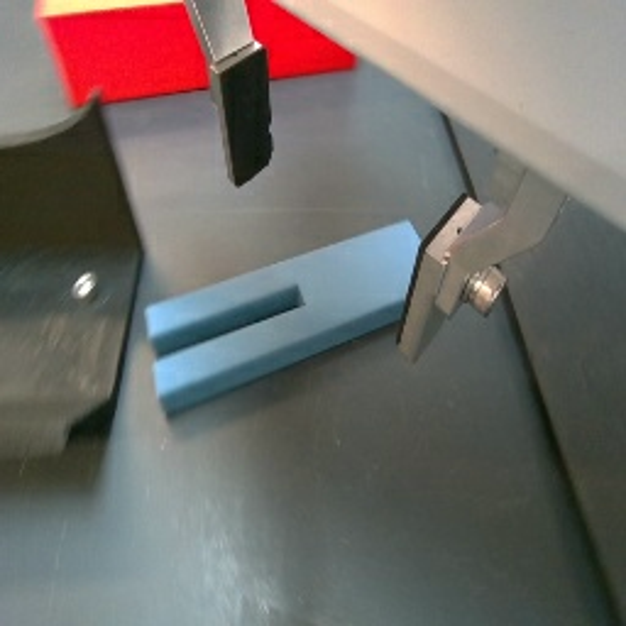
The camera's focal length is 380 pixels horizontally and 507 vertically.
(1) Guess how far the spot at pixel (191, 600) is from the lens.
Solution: 14.5 centimetres.
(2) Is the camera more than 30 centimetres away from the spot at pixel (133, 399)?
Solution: No.
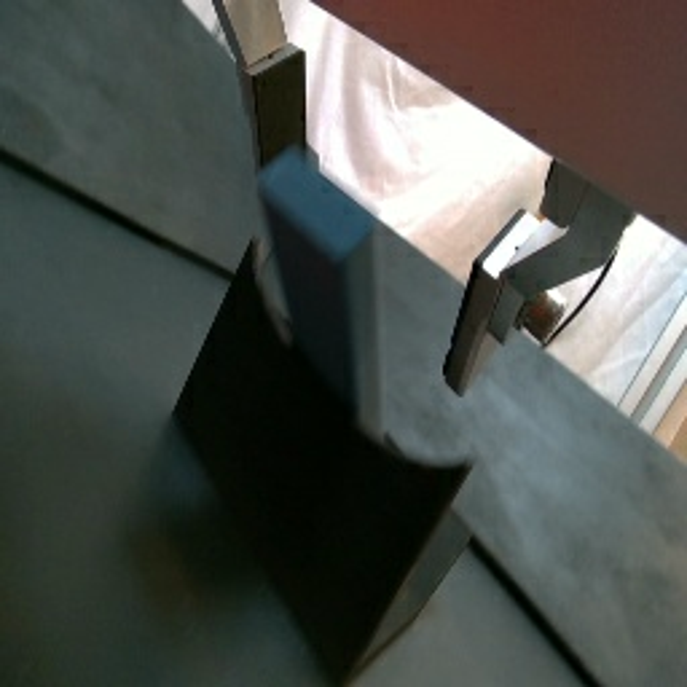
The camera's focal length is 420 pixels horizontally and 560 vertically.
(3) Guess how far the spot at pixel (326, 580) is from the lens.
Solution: 15.1 centimetres.
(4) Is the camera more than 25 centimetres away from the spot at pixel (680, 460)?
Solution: Yes.
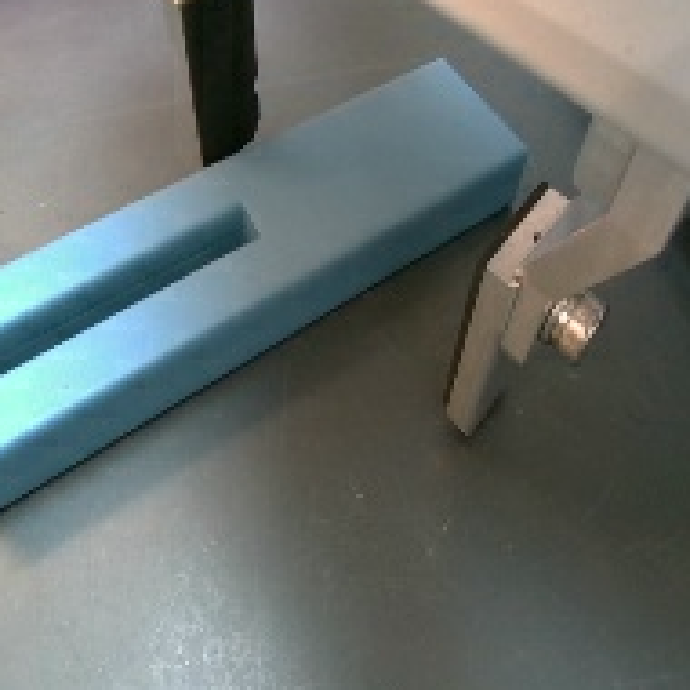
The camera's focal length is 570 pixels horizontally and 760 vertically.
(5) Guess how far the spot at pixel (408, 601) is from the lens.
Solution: 11.4 centimetres.
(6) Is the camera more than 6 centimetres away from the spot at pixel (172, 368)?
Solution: Yes.
